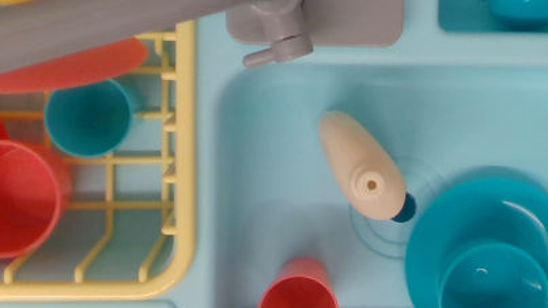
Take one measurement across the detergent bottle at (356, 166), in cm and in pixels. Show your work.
Physical size ≈ 2.6 cm
Edge pixels: (336, 179), (384, 151)
Apparent size = √((384 - 336)² + (179 - 151)²) = 56 px
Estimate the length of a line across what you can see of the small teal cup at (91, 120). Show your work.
Physical size ≈ 4.7 cm
Edge pixels: (47, 130), (134, 112)
Apparent size = √((134 - 47)² + (130 - 112)²) = 89 px
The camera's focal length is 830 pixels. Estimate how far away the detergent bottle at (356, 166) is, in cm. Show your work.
Depth = focal length · physical size / apparent size = 830 · 2.6 / 56 = 38.5 cm
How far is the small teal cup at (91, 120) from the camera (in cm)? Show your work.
Depth = focal length · physical size / apparent size = 830 · 4.7 / 89 = 43.8 cm
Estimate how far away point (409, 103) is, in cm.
47.2
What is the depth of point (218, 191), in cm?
41.8
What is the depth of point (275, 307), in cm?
43.5
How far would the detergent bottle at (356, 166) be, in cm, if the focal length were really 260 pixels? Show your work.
Depth = focal length · physical size / apparent size = 260 · 2.6 / 56 = 12.1 cm
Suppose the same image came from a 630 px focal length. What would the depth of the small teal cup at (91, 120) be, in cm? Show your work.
Depth = focal length · physical size / apparent size = 630 · 4.7 / 89 = 33.3 cm
